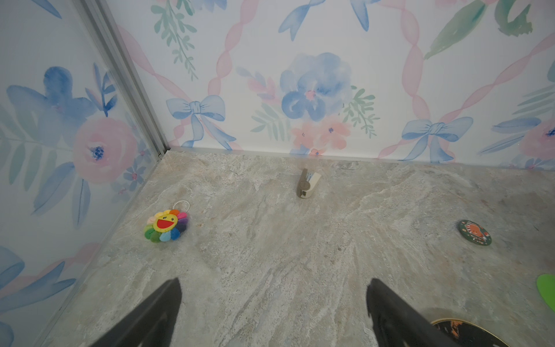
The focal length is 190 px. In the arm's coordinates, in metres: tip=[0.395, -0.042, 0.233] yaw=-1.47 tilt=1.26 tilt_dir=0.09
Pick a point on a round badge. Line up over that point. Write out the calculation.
Round badge: pixel (473, 232)
Going straight down, the gripper lands: below the picture
Gap right in the picture ≈ 0.366 m
Gap up in the picture ≈ 0.152 m
Picture right, in the arm's axes = (cos(yaw), sin(yaw)) = (cos(-1.47), sin(-1.47)) = (0.101, -0.995)
Picture up, in the arm's axes = (-sin(yaw), cos(yaw)) = (0.995, 0.101)
Move = gap right × picture right + gap up × picture up = 0.366 × (0.101, -0.995) + 0.152 × (0.995, 0.101) = (0.188, -0.349) m
New position = tip + move = (0.395, -0.042) + (0.188, -0.349) = (0.583, -0.391) m
Distance to move = √(0.188² + (-0.349)²) = 0.396 m
Already lined up (within 0.02 m)? 0.396 ≥ 0.02, so no
